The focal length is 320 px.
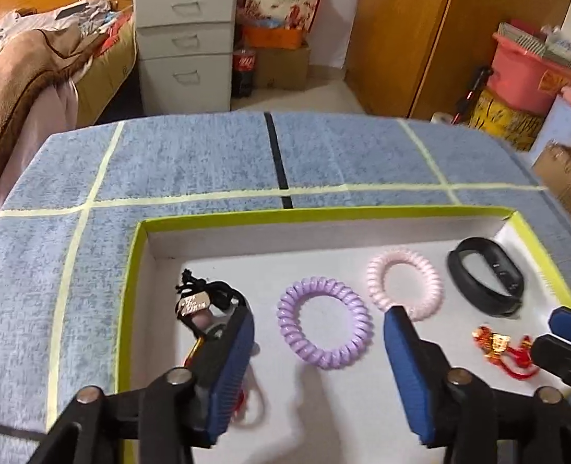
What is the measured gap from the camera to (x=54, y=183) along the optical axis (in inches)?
9.00

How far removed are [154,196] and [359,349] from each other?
180mm

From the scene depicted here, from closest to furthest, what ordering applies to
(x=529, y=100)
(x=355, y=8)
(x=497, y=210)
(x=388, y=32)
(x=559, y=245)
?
(x=497, y=210), (x=559, y=245), (x=529, y=100), (x=388, y=32), (x=355, y=8)

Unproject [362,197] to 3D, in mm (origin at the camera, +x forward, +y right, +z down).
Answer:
(250, 61, -27)

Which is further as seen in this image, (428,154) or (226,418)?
(428,154)

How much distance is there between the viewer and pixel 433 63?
2.819ft

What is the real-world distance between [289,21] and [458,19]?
81.8 centimetres

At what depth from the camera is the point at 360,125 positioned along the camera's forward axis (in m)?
0.33

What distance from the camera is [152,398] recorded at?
6.9 centimetres

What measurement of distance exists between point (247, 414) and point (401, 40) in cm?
124.1

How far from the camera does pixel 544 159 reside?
21.78 inches

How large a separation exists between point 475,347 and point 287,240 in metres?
0.14

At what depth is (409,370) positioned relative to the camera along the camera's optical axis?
82 mm

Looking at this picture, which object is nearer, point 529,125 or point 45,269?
point 45,269

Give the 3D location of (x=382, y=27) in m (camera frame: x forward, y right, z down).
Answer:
(1.112, 0.388, -0.868)

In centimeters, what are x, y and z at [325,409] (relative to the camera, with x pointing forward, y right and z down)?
(14.2, 1.8, 8.9)

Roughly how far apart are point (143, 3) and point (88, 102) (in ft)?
1.51

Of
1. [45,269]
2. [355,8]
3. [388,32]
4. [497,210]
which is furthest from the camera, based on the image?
[355,8]

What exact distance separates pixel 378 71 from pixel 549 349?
1.35 meters

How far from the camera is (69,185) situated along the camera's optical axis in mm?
230

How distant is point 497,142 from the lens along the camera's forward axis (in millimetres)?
359

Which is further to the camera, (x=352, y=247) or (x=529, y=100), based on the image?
(x=529, y=100)

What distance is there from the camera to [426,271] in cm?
20.0
